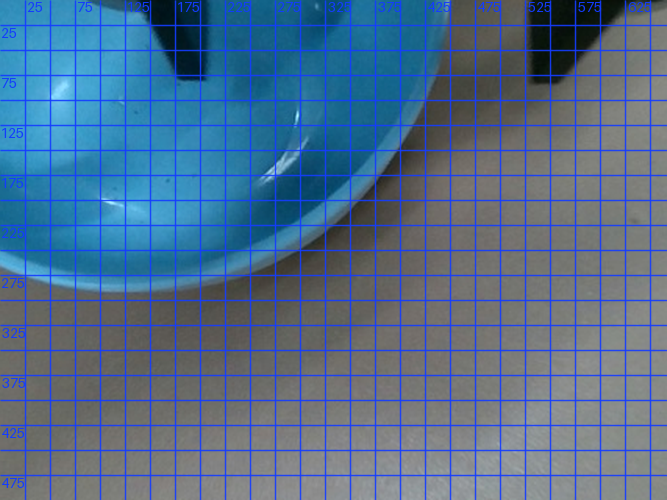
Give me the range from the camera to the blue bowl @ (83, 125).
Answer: 176 mm
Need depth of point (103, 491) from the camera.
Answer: 155 mm
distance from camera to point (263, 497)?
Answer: 152 mm
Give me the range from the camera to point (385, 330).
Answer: 162 mm
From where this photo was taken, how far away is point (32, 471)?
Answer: 158 mm
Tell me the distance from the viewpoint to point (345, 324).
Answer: 163 mm
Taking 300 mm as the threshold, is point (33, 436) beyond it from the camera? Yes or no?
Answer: no
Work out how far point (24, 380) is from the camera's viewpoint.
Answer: 166 mm
